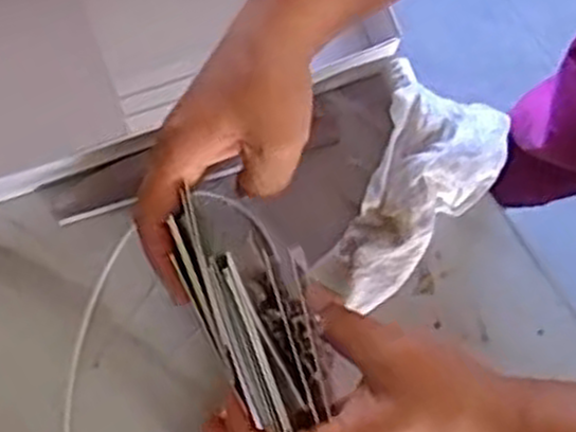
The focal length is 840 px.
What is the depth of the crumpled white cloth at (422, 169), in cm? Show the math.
Edge pixels: (446, 97), (365, 314)
True size ≈ 13.6 cm
Apparent size = sqrt((446 - 365)^2 + (314 - 97)^2) = 232 px
Distance from the camera = focal length * true size / apparent size = 840 * 13.6 / 232 = 49.2 cm
